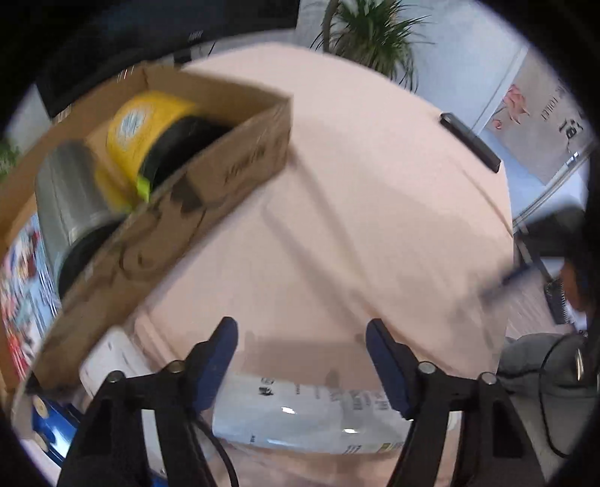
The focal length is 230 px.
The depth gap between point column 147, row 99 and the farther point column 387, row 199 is 10 cm.
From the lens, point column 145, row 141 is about 11 cm away.
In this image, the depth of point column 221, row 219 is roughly 19 cm.
